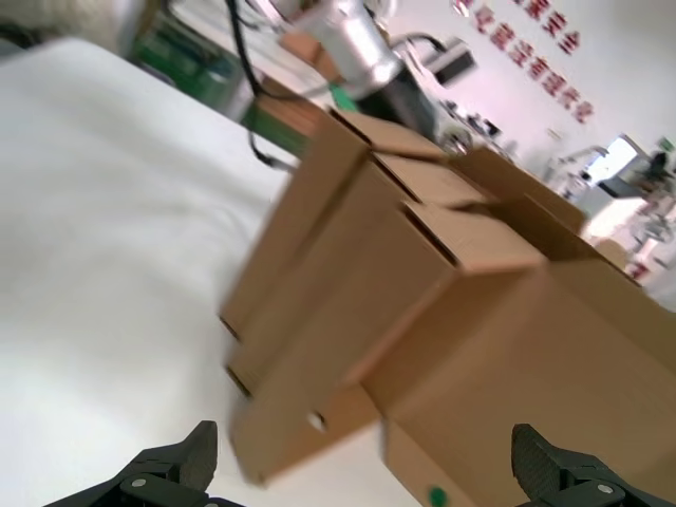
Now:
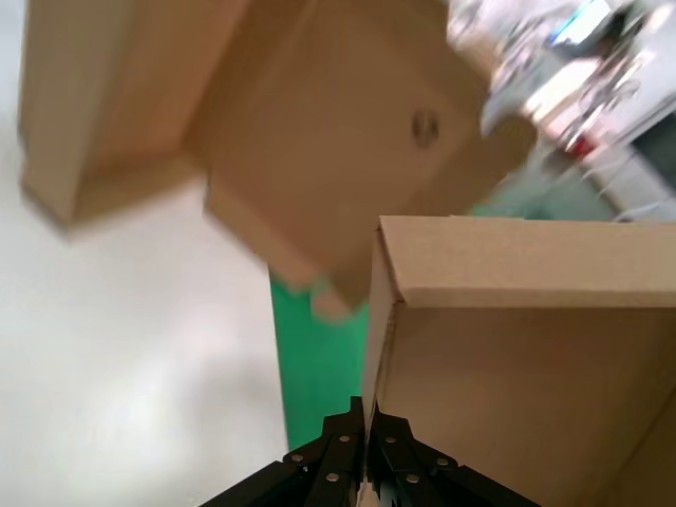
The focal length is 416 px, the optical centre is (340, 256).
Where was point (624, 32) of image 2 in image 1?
[665, 170]
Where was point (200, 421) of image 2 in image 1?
out of view
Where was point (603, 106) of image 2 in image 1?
[656, 235]
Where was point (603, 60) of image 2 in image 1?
[648, 195]
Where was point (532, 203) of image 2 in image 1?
hidden
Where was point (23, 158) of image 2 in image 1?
[225, 338]
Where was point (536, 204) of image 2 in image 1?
hidden
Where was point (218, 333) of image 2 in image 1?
out of view
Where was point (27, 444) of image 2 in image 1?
out of view
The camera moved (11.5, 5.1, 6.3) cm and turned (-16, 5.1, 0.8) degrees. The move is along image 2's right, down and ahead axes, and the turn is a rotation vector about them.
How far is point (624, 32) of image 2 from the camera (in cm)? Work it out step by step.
Match in image 1: (665, 170)
Lens distortion: small
With the camera's turn undone = (665, 170) rotated by (16, -5.1, -0.8) degrees = (636, 44)
Shift in x = 636 - 624 = 12 px
Pixels from centre = 636 - 340 = 296 px
Depth = (focal length × move right - pixels from centre × move ahead) / shift = (416 × 11.5 - 296 × 6.3) / 12 = (4784 - 1864.8) / 12 = 2919.2 / 12 = 243.3 cm
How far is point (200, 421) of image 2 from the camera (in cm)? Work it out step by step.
Match in image 1: out of view, so can't triangulate
Depth ≈ 30.9 cm
